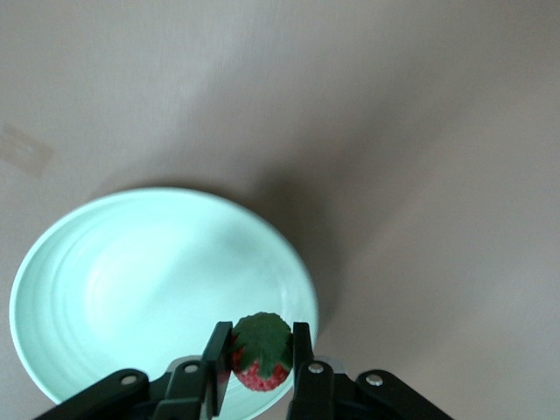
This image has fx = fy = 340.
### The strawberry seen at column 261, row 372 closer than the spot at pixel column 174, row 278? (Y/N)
Y

